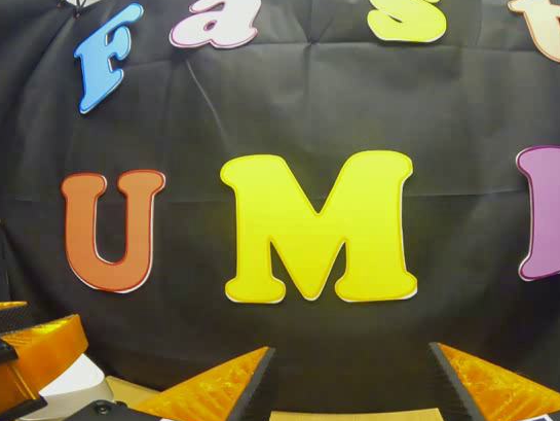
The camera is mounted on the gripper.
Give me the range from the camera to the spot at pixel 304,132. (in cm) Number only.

62.6

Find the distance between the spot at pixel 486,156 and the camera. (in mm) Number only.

552

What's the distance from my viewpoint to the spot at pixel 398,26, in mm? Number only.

625

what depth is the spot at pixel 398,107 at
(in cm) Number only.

60.2

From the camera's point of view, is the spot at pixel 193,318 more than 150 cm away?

No.

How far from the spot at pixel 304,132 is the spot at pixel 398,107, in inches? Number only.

7.7

